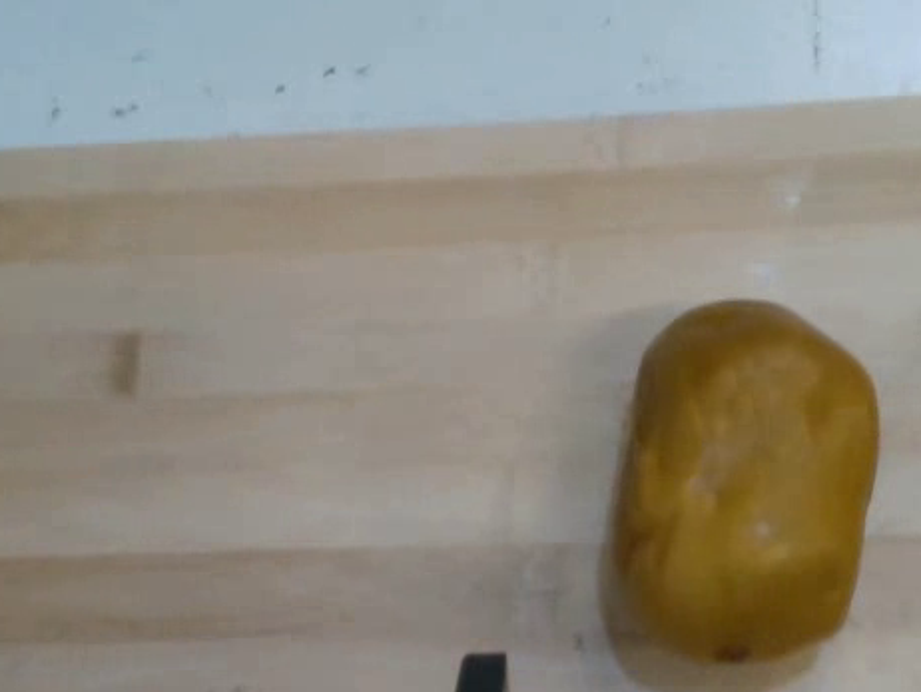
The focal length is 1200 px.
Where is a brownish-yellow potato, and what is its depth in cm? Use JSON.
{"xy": [752, 453], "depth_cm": 26.9}
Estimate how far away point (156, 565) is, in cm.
33.4
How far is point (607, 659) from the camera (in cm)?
31.0
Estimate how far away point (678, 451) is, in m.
0.272
